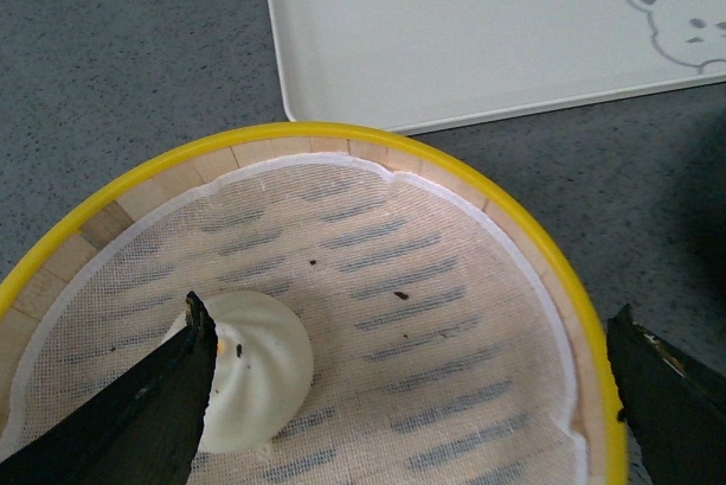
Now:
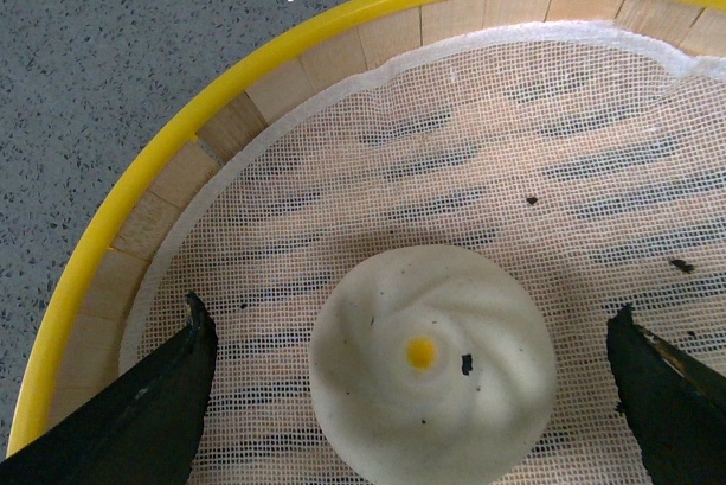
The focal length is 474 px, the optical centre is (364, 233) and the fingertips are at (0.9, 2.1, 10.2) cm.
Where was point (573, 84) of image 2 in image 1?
[338, 188]
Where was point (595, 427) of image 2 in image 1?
[347, 401]
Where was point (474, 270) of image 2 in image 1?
[258, 302]
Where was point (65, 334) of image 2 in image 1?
out of view
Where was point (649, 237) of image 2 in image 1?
[383, 280]
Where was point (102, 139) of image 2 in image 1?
[4, 239]
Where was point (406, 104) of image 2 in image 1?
[234, 205]
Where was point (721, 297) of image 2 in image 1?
[424, 312]
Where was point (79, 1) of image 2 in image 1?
out of view
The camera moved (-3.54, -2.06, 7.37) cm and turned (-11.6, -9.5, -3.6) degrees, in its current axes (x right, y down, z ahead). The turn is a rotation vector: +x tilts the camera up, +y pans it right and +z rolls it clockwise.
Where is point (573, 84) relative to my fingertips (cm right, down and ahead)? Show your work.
Same point in image 1: (338, 188)
Lens distortion: small
With the camera's turn undone = (338, 188) rotated by (11.6, 9.5, 3.6) degrees = (424, 88)
Parallax in x = 424 - 573 = -149 px
Pixels from centre = 424 - 364 = 60 px
Depth = (focal length × move right - pixels from centre × move ahead) / parallax = (474 × (-3.54) - 60 × 7.37) / (-149) = (-1677.96 - 442.2) / (-149) = -2120.16 / (-149) = 14.2 cm
Right of the camera = (x - centre x) × depth / focal length = (573 - 364) × 14.2 / 474 = 6.3 cm
Down from the camera = (y - centre y) × depth / focal length = (84 - 233) × 14.2 / 474 = -4.5 cm
From the fingertips = (right, down, depth) - fingertips = (6.3, -4.5, 14.2) - (0.9, 2.1, 10.2) = (5.4, -6.6, 4.0) cm
Between the fingers? no
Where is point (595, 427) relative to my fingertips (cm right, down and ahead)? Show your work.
Same point in image 1: (347, 401)
Lens distortion: small
With the camera's turn undone = (347, 401) rotated by (11.6, 9.5, 3.6) degrees = (418, 301)
Parallax in x = 418 - 595 = -177 px
Pixels from centre = 418 - 364 = 54 px
Depth = (focal length × move right - pixels from centre × move ahead) / parallax = (474 × (-3.54) - 54 × 7.37) / (-177) = (-1677.96 - 397.98) / (-177) = -2075.94 / (-177) = 11.7 cm
Right of the camera = (x - centre x) × depth / focal length = (595 - 364) × 11.7 / 474 = 5.7 cm
Down from the camera = (y - centre y) × depth / focal length = (427 - 233) × 11.7 / 474 = 4.8 cm
From the fingertips = (right, down, depth) - fingertips = (5.7, 4.8, 11.7) - (0.9, 2.1, 10.2) = (4.8, 2.7, 1.5) cm
Between the fingers? no
